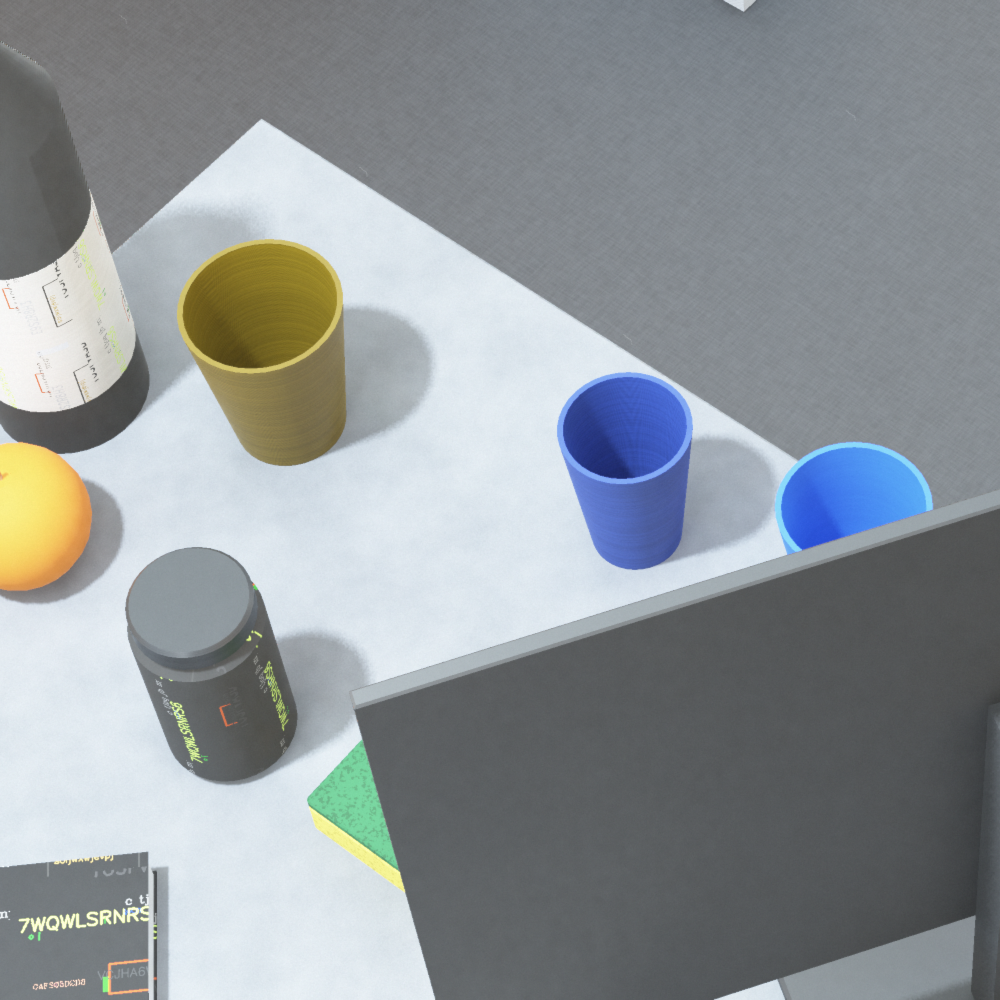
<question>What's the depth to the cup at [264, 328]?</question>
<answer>The depth is 1.67 m.</answer>
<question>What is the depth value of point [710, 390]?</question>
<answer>Its depth is about 2.83 m.</answer>
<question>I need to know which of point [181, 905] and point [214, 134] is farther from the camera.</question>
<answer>Looks like point [214, 134].</answer>
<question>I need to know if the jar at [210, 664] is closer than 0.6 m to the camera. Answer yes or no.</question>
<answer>no</answer>
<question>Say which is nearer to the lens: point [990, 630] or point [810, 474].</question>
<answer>Pretty sure it's point [990, 630].</answer>
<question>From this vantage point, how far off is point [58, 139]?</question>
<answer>1.53 m from the camera.</answer>
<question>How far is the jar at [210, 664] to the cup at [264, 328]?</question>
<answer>approx 0.26 m</answer>
